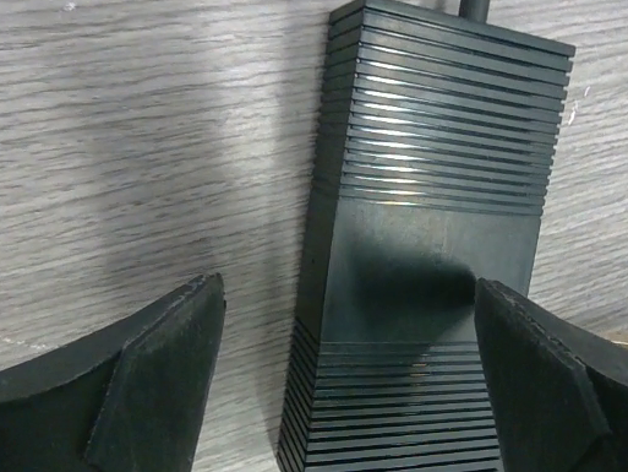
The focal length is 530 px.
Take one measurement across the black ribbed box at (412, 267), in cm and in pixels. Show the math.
Real span ≈ 6.7 cm
Edge pixels: (304, 249), (526, 286)
Span in the image = sqrt((526 - 304)^2 + (286 - 249)^2) = 225 px
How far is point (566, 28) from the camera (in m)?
0.178
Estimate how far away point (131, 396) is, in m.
0.087
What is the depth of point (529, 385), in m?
0.101
